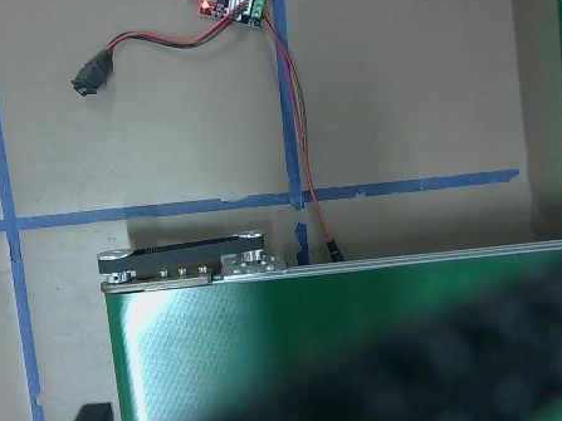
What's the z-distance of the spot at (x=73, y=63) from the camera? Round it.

0.46m.

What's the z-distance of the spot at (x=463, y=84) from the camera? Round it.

0.48m.

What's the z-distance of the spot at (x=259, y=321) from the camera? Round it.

0.41m.

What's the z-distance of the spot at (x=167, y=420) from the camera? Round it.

0.42m.

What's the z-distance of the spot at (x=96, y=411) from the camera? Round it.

0.11m.

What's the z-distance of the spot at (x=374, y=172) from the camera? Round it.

0.49m.

